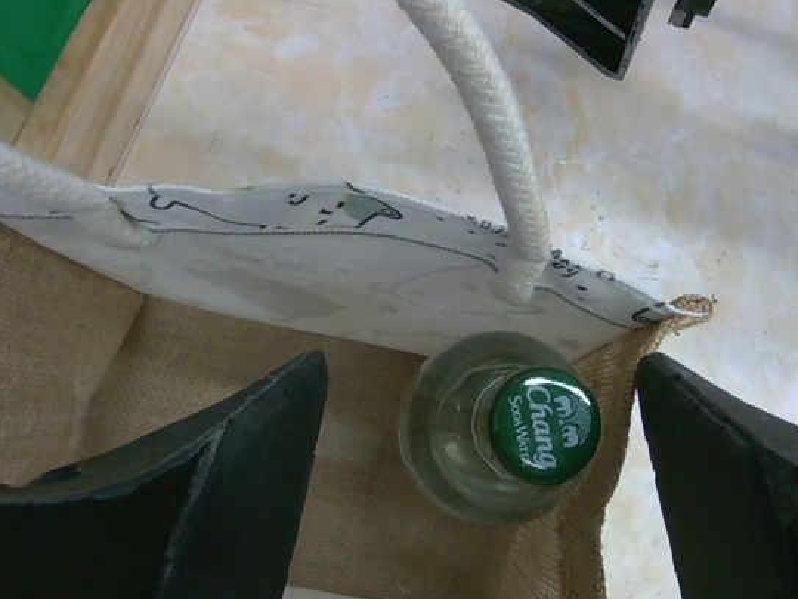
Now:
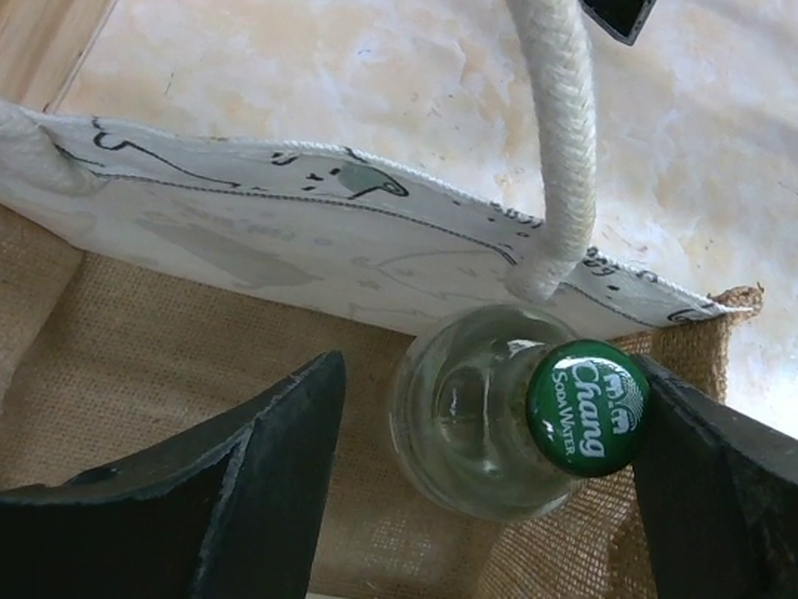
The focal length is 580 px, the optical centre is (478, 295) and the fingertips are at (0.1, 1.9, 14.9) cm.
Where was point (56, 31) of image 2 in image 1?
[117, 108]
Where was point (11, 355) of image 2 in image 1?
[85, 388]
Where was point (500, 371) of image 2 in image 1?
[474, 393]
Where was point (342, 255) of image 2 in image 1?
[359, 282]
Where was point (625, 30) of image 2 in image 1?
[614, 67]
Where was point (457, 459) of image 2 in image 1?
[452, 470]
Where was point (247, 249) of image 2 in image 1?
[278, 284]
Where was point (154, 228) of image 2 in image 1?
[199, 274]
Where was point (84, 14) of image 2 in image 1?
[140, 88]
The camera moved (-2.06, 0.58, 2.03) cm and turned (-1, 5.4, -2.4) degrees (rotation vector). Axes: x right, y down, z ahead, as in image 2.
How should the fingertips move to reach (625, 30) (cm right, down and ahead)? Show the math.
In image 1: (614, 67)
Lens distortion: small
With the camera's turn undone = (614, 67) rotated by (1, -5.4, 2.4) degrees = (568, 64)
Shift in x = 568 − 625 = -57 px
Pixels from centre = 568 − 478 = 90 px
Depth = (focal length × move right − pixels from centre × move ahead) / shift = (580 × (-2.06) − 90 × 2.03) / (-57) = (-1194.8 − 182.7) / (-57) = -1377.5 / (-57) = 24.2 cm
Right of the camera = (x − centre x) × depth / focal length = (625 − 478) × 24.2 / 580 = 6.1 cm
Down from the camera = (y − centre y) × depth / focal length = (30 − 295) × 24.2 / 580 = -11.1 cm
From the fingertips = (right, down, depth) − fingertips = (6.1, -11.1, 24.2) − (0.1, 1.9, 14.9) = (6.0, -13.0, 9.3) cm
Is that point where the fingertips would close? no
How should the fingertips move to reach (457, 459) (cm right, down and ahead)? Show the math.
In image 1: (452, 470)
Lens distortion: small
With the camera's turn undone = (452, 470) rotated by (1, -5.4, 2.4) degrees = (390, 458)
Shift in x = 390 − 457 = -67 px
Pixels from centre = 390 − 478 = -88 px
Depth = (focal length × move right − pixels from centre × move ahead) / shift = (580 × (-2.06) − (-88) × 2.03) / (-67) = (-1194.8 − (-178.64)) / (-67) = -1016.16 / (-67) = 15.2 cm
Right of the camera = (x − centre x) × depth / focal length = (457 − 478) × 15.2 / 580 = -0.6 cm
Down from the camera = (y − centre y) × depth / focal length = (459 − 295) × 15.2 / 580 = 4.3 cm
From the fingertips = (right, down, depth) − fingertips = (-0.6, 4.3, 15.2) − (0.1, 1.9, 14.9) = (-0.7, 2.4, 0.3) cm
Is that point where the fingertips would close? maybe
